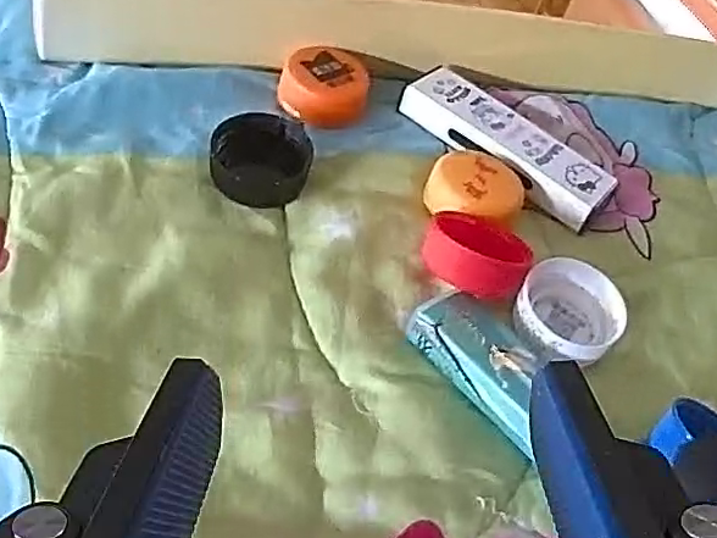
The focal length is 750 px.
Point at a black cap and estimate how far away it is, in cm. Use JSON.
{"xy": [262, 160], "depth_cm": 22.1}
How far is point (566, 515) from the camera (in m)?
0.092
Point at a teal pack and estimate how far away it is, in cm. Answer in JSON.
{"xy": [476, 365], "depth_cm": 17.9}
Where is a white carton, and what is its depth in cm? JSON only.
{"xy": [512, 145], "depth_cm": 24.8}
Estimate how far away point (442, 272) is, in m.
0.199
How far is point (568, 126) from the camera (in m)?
0.277
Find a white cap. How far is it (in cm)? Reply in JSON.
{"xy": [570, 310], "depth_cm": 20.2}
